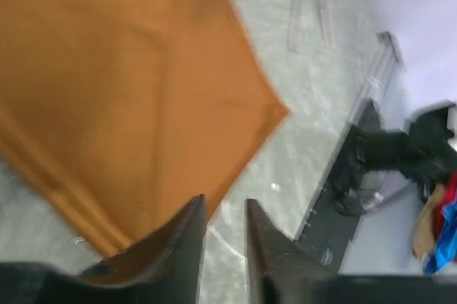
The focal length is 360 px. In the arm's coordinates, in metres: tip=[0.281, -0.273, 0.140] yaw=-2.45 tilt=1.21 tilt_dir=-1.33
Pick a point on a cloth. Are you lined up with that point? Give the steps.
Cloth: pixel (102, 65)
Spot straight below the gripper: (89, 204)
Gap right in the image ~ 0.003 m
Gap up in the image ~ 0.095 m
Image right, in the arm's axes = (cos(yaw), sin(yaw)) = (cos(-2.45), sin(-2.45)) = (-0.770, -0.638)
Image up, in the arm's axes = (-sin(yaw), cos(yaw)) = (0.638, -0.770)
Move = gap right * image right + gap up * image up = 0.003 * (-0.770, -0.638) + 0.095 * (0.638, -0.770) = (0.058, -0.075) m
New position = tip + move = (0.281, -0.273) + (0.058, -0.075) = (0.339, -0.348) m
Distance to move = sqrt(0.058**2 + (-0.075)**2) = 0.095 m
Lined up (within 0.02 m)? 0.095 >= 0.02, so no
